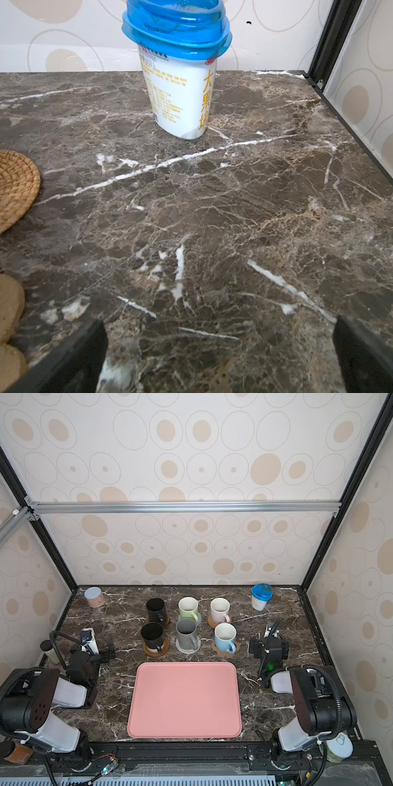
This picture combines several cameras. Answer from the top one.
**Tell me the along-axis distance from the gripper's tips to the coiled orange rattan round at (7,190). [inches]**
4.6

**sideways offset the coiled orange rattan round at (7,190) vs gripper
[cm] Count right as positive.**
-18.2

